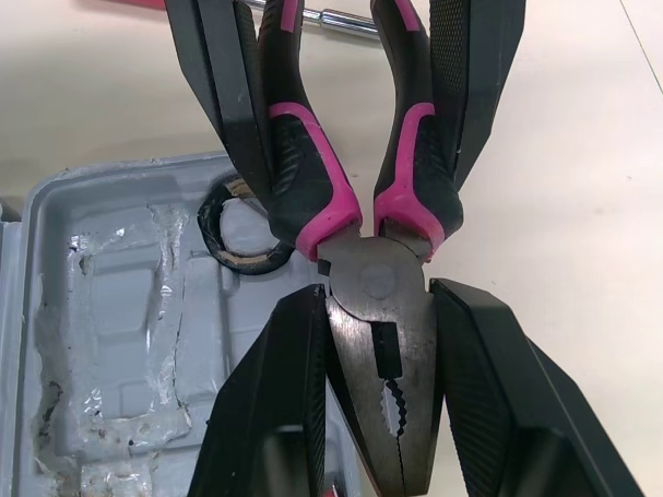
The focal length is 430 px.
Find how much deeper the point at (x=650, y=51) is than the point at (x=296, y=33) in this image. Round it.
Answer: 13 cm
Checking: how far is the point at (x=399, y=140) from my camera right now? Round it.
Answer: 11 cm
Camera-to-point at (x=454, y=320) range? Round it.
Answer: 8 cm
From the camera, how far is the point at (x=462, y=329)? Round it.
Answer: 7 cm
